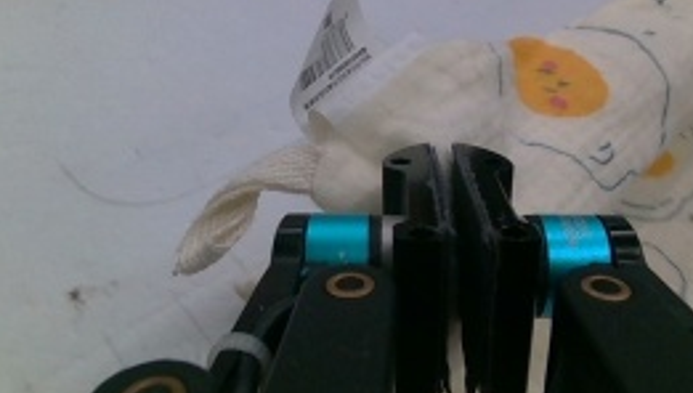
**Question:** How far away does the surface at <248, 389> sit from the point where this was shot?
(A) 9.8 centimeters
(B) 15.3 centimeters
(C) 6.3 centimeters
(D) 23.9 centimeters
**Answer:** C

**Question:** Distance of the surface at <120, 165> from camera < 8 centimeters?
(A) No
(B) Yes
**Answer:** A

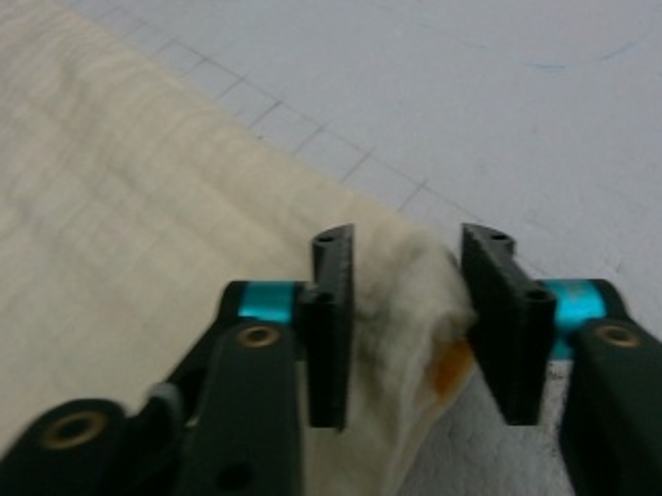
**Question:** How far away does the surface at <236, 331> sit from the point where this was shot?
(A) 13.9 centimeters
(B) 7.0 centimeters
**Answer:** B

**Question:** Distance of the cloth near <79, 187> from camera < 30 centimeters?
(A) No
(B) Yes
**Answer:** B

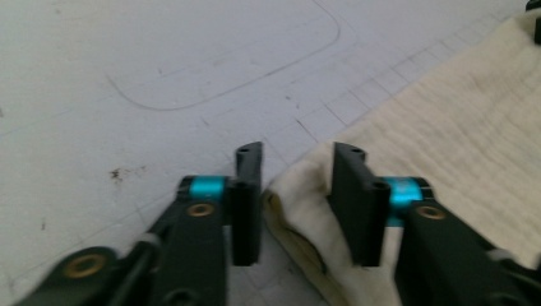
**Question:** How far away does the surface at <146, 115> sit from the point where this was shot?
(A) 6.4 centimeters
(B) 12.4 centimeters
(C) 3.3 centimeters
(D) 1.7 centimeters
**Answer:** B

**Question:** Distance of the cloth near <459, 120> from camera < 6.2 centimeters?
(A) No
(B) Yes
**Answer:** A

